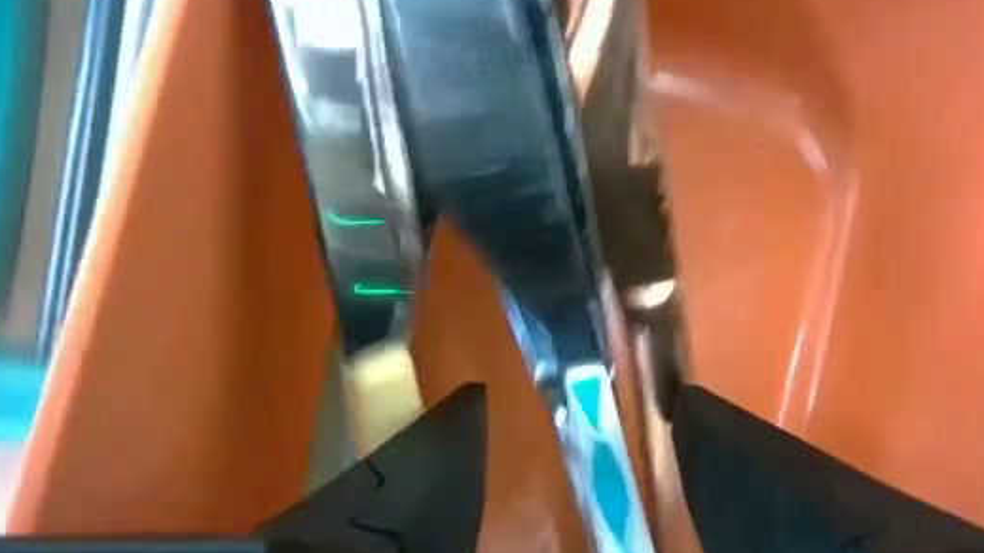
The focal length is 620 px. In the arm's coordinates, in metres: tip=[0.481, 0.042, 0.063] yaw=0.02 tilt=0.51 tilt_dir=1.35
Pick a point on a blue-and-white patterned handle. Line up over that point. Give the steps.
Blue-and-white patterned handle: at (601, 478)
Where the gripper would land: (583, 409)
Offset right in the picture ≈ 0.001 m
Offset up in the picture ≈ -0.011 m
Picture right, in the arm's axes = (cos(yaw), sin(yaw)) = (cos(0.02), sin(0.02)) = (1.000, 0.020)
Picture up, in the arm's axes = (-sin(yaw), cos(yaw)) = (-0.020, 1.000)
Move = offset right × picture right + offset up × picture up = 0.001 × (1.000, 0.020) + (-0.011) × (-0.020, 1.000) = (0.001, -0.011) m
New position = tip + move = (0.481, 0.042) + (0.001, -0.011) = (0.482, 0.031) m
Length of the move = √(0.001² + (-0.011)²) = 0.011 m
Lined up already (within 0.02 m)? 0.011 < 0.02, so yes
